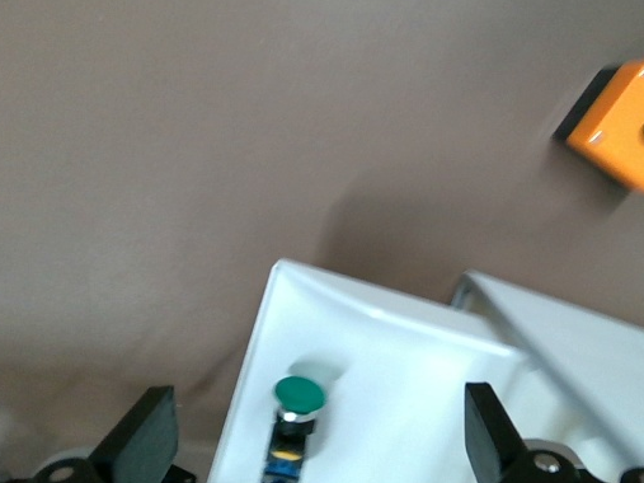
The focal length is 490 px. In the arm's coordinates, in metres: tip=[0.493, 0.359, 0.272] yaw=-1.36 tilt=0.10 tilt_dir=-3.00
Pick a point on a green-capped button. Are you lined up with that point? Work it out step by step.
Green-capped button: pixel (300, 395)
Going straight down, the gripper lands at: (338, 216)
Gap right in the image ≈ -0.025 m
Gap up in the image ≈ -0.100 m
Image right, in the arm's axes = (cos(yaw), sin(yaw)) = (cos(-1.36), sin(-1.36)) = (0.209, -0.978)
Image up, in the arm's axes = (-sin(yaw), cos(yaw)) = (0.978, 0.209)
Move = gap right · image right + gap up · image up = -0.025 · (0.209, -0.978) + (-0.100) · (0.978, 0.209) = (-0.103, 0.004) m
Target = tip + move = (0.493, 0.359) + (-0.103, 0.004) = (0.390, 0.363) m
Length of the move = √((-0.103)² + 0.004²) = 0.103 m
Lined up (within 0.02 m)? 0.103 ≥ 0.02, so no
